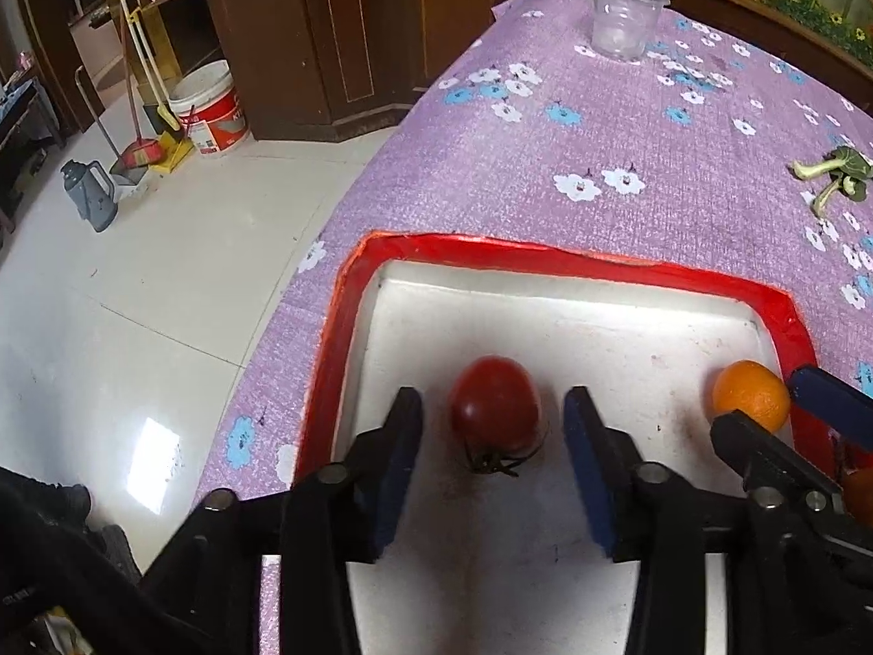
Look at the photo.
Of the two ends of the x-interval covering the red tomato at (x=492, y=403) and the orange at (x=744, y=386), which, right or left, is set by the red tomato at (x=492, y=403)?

left

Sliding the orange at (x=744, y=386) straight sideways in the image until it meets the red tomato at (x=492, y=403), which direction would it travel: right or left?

left

